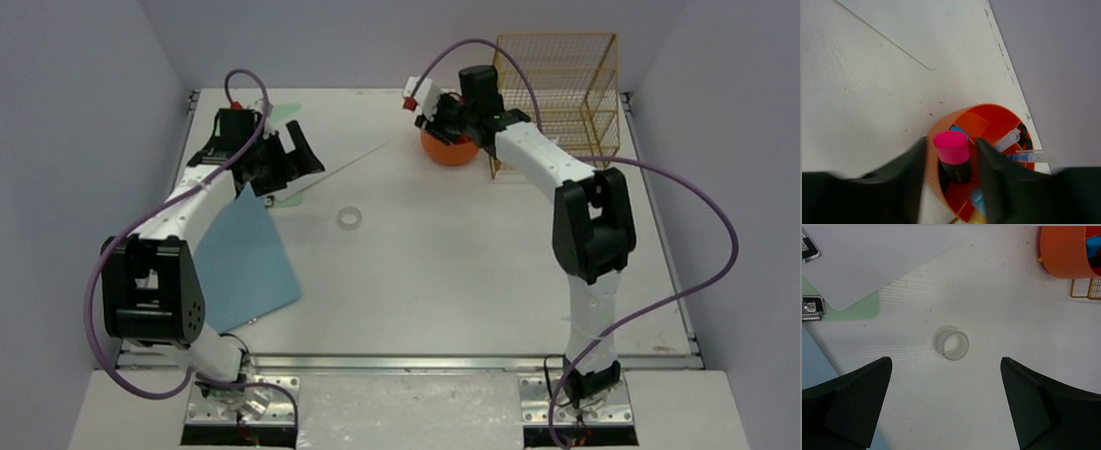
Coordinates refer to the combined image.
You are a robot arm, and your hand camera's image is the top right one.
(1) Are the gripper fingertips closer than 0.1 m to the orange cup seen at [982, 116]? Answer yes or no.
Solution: No
